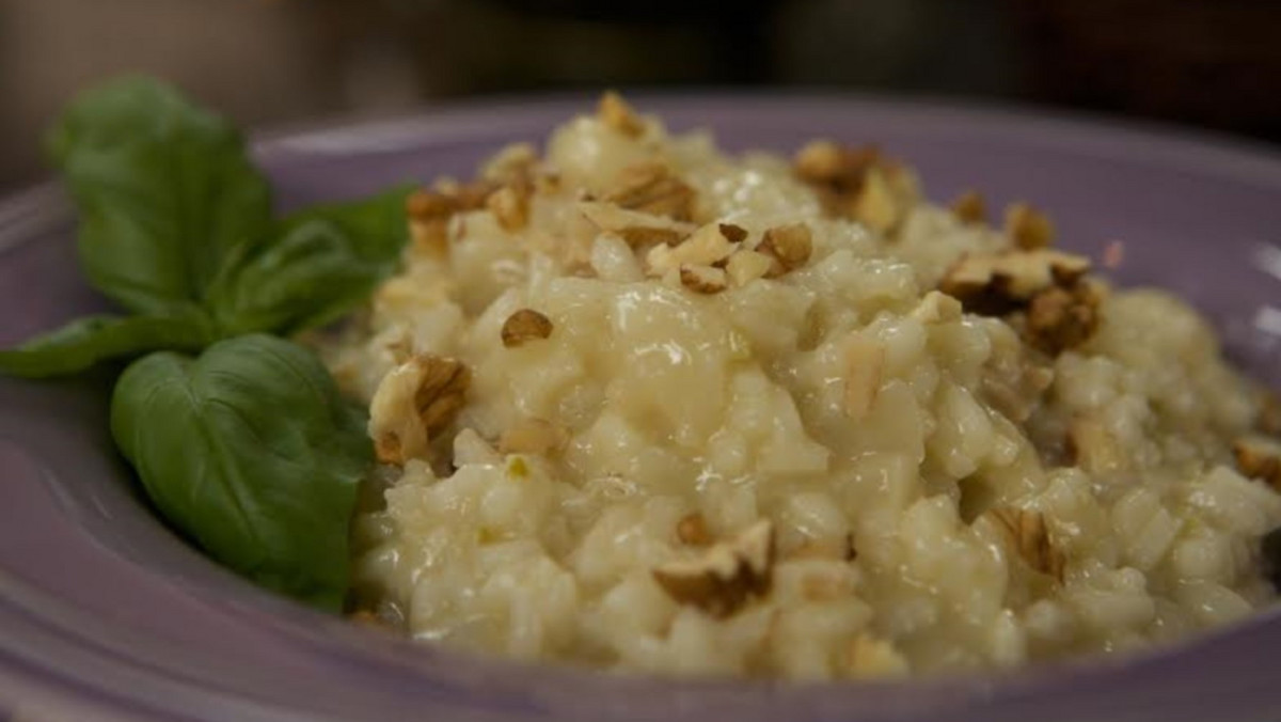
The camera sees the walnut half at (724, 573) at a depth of 26.4 cm.
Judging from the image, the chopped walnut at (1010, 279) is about 2.0 cm long.
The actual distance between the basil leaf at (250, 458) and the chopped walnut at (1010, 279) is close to 10.6 cm.
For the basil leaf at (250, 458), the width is 2.6 cm.
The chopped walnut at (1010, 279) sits 32.8 cm from the camera.
